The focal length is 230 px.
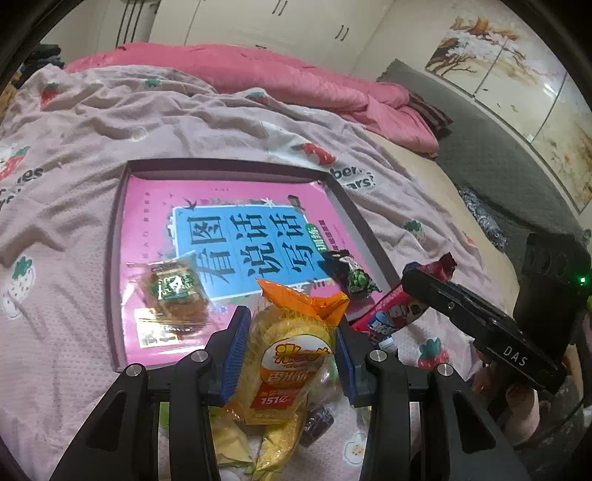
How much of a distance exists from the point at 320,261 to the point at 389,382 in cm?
20.8

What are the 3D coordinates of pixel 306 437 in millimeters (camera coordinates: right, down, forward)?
(12, 142, 135)

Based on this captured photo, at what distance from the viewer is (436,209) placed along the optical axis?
1.645 feet

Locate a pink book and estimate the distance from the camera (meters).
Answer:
(229,222), 0.246 meters

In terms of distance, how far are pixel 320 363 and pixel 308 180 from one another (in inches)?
11.80

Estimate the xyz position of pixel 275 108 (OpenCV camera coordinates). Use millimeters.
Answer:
(-39, -345, 464)

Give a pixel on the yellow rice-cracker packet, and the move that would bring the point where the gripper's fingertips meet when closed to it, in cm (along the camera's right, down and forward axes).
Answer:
(292, 366), offset (0.1, 1.6, -3.6)

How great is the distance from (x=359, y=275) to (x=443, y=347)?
6.04 inches

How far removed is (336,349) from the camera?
96 mm

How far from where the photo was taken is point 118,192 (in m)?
0.17

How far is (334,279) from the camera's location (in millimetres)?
259

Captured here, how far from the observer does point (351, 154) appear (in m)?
0.49

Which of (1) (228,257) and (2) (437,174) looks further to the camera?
(2) (437,174)

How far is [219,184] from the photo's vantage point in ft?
0.91

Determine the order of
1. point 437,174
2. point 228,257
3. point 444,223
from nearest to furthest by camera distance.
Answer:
point 228,257 < point 444,223 < point 437,174

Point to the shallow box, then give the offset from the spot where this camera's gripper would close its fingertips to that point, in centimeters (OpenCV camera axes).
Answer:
(115,237), offset (-15.9, -4.9, 3.1)

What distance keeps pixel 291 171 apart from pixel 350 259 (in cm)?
16.3

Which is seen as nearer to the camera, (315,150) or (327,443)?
(327,443)

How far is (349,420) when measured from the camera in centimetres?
16.6

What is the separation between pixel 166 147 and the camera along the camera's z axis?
274mm

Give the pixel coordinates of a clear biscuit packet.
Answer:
(174, 292)
